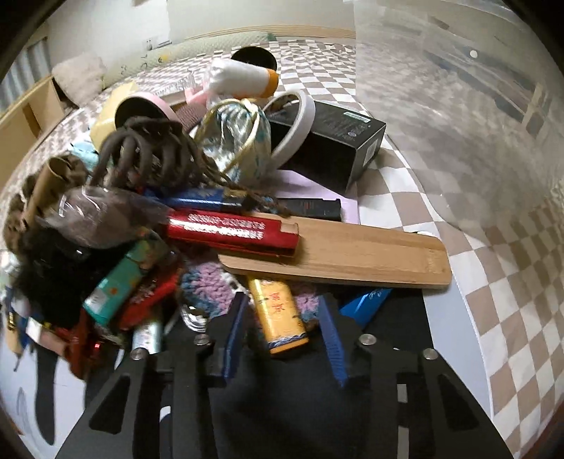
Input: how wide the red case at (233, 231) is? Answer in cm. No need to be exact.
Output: I'd estimate 2 cm.
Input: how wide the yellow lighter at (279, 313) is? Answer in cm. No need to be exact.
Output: I'd estimate 2 cm.
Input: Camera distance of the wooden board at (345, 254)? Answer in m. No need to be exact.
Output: 0.13 m or so.
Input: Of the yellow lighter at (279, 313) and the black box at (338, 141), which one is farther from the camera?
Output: Farther: the black box
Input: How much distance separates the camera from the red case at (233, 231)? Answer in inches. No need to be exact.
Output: Around 5 in.
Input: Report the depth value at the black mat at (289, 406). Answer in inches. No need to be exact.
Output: Looks like 4 in.
